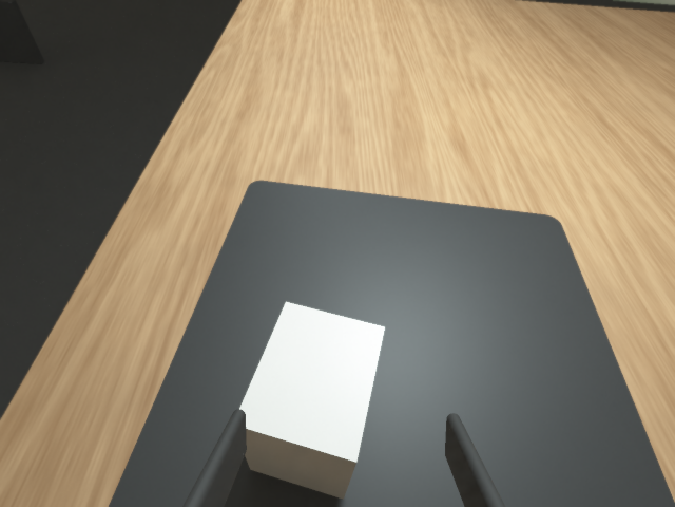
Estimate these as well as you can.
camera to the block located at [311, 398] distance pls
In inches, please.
7.8
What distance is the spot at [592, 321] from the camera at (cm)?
34.1
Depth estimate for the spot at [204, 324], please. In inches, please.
12.4
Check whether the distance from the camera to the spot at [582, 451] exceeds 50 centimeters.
No
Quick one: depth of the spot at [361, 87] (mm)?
623
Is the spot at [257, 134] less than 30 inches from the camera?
Yes
